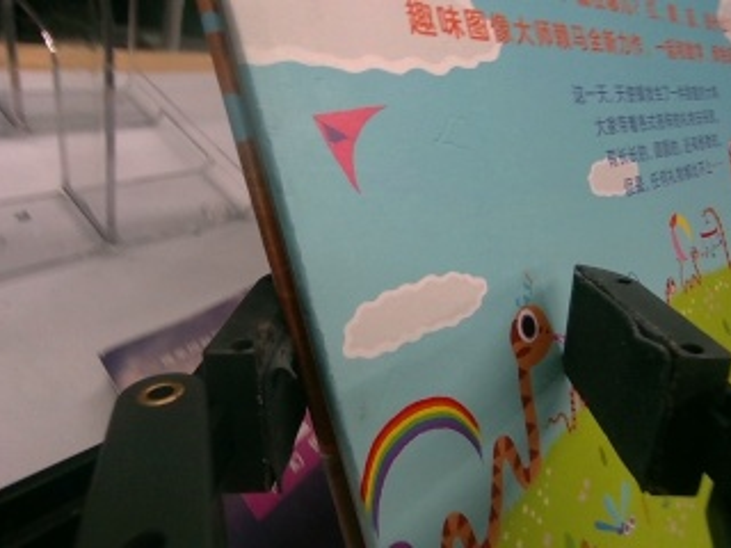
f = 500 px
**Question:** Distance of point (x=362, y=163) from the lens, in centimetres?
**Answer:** 8.2

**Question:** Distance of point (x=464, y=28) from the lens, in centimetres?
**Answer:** 9.6

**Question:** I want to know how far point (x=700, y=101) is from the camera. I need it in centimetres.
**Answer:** 17.2

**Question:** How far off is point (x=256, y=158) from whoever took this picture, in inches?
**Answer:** 2.9

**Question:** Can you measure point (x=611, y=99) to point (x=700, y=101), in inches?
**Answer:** 2.6

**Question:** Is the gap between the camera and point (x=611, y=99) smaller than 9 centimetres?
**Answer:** no

